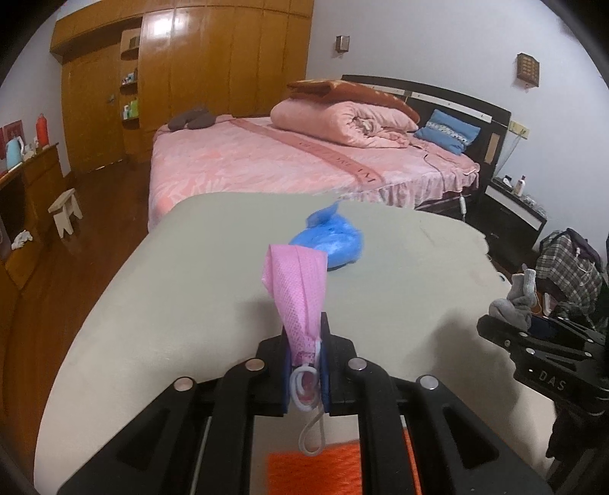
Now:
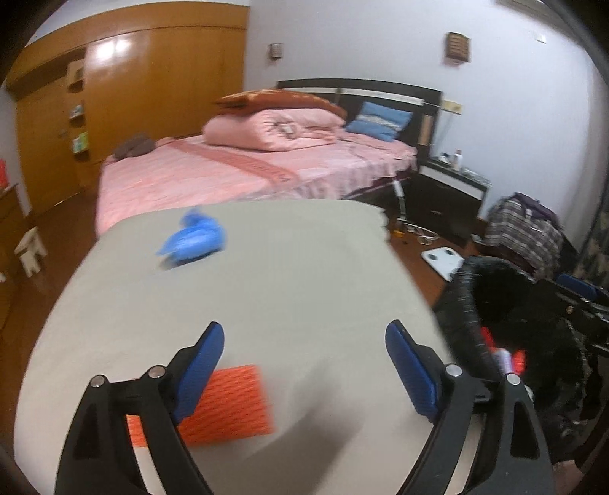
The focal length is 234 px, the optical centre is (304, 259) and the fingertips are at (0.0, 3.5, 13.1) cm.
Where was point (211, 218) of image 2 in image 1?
[349, 220]
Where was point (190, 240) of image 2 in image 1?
[331, 245]
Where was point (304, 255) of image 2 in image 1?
[445, 281]
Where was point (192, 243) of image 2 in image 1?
[334, 249]
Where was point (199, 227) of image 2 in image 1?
[336, 230]
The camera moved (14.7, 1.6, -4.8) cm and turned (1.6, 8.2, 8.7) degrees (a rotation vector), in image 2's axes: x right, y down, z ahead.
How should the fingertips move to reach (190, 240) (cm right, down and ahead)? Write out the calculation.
Match in image 1: (331, 245)
Lens distortion: too large to triangulate
Estimated depth ≈ 29.2 cm
Right of the camera ≈ -15.6 cm
Down from the camera ≈ -2.7 cm
From the fingertips = (right, down, depth) − fingertips = (-15.6, -2.7, 29.2) − (0.0, 3.5, 13.1) = (-15.6, -6.2, 16.1) cm
Between the fingers? no
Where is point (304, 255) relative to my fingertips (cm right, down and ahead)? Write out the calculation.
Match in image 1: (445, 281)
Lens distortion: too large to triangulate
Estimated depth ≈ 33.5 cm
Right of the camera = (x − centre x) × depth ÷ focal length = (304 − 304) × 33.5 ÷ 234 = 0.0 cm
Down from the camera = (y − centre y) × depth ÷ focal length = (255 − 259) × 33.5 ÷ 234 = -0.6 cm
From the fingertips = (right, down, depth) − fingertips = (0.0, -0.6, 33.5) − (0.0, 3.5, 13.1) = (0.0, -4.1, 20.4) cm
Between the fingers? no
